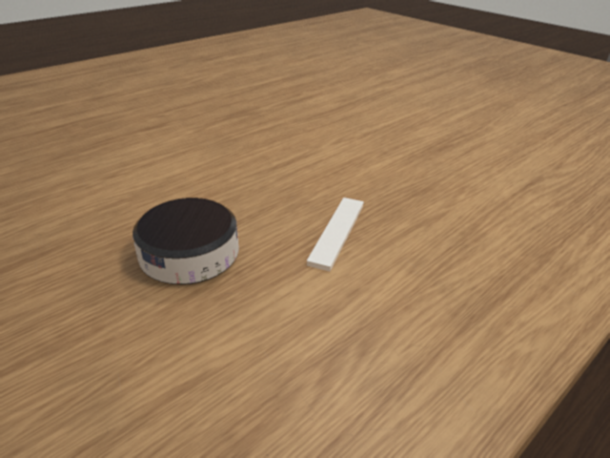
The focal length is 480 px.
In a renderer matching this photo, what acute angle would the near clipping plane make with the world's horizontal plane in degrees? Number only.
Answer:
54
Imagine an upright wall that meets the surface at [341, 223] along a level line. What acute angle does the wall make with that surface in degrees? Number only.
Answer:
90
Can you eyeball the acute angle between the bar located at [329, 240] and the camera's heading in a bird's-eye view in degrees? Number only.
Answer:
20
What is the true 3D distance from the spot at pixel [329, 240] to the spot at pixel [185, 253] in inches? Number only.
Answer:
5
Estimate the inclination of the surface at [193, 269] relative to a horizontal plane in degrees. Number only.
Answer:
90
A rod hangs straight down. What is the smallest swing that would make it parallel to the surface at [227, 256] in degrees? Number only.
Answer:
0
